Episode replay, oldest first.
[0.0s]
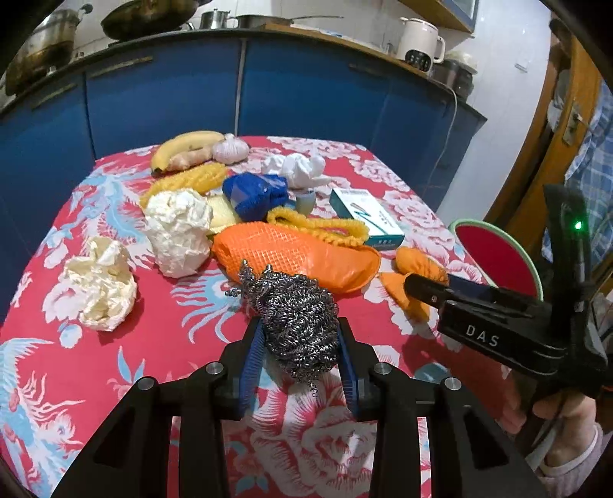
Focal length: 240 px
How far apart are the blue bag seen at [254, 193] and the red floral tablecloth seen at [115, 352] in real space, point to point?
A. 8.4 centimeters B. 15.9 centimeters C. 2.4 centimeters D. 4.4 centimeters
B. 15.9 centimeters
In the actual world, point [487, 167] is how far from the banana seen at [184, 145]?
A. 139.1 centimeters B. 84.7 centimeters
A. 139.1 centimeters
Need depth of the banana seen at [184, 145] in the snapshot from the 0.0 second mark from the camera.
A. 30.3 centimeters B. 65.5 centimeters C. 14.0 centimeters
A. 30.3 centimeters
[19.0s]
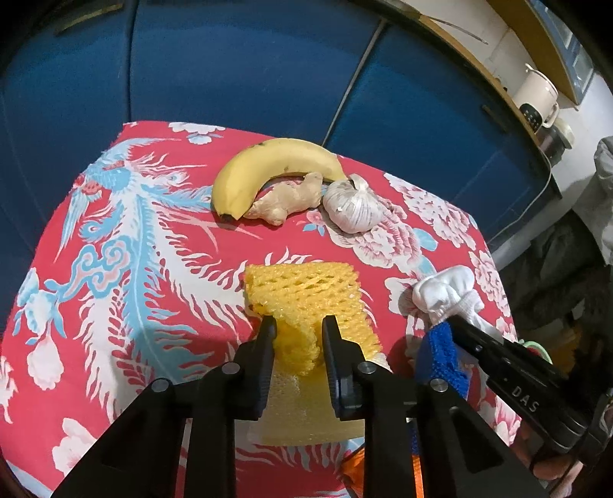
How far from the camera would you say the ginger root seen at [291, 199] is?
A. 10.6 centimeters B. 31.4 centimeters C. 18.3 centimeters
C. 18.3 centimeters
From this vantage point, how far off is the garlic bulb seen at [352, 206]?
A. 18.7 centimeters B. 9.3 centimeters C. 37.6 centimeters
A. 18.7 centimeters
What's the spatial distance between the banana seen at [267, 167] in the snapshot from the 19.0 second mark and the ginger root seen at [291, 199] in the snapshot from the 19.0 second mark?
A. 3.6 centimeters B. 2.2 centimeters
A. 3.6 centimeters
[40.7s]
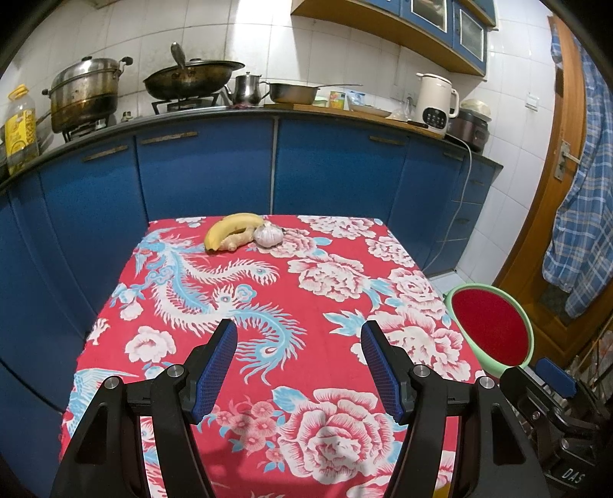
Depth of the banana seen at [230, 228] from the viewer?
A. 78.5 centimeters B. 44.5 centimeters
B. 44.5 centimeters
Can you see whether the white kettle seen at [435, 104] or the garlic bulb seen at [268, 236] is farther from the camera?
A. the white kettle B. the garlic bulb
A. the white kettle
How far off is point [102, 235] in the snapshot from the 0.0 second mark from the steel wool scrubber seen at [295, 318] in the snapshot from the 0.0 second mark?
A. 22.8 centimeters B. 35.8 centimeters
A. 22.8 centimeters
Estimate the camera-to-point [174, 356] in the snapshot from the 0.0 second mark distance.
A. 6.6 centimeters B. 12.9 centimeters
B. 12.9 centimeters
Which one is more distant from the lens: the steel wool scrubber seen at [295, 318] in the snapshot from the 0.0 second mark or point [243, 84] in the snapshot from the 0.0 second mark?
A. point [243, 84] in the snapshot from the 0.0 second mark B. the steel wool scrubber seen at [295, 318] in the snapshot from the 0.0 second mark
A. point [243, 84] in the snapshot from the 0.0 second mark
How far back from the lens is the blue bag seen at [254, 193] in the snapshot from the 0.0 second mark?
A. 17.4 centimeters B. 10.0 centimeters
A. 17.4 centimeters
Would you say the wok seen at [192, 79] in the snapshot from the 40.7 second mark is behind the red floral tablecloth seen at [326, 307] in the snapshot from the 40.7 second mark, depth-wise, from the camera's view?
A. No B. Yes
B. Yes
